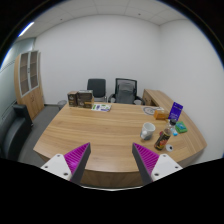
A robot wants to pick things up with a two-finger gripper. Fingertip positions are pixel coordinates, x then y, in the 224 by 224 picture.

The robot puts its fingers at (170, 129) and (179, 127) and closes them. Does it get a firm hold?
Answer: No

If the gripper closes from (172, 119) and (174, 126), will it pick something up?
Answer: No

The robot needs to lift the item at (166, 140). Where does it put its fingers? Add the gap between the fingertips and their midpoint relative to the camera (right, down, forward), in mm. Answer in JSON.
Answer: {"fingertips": [[165, 122], [176, 128]], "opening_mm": 80, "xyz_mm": [326, 78, 402]}

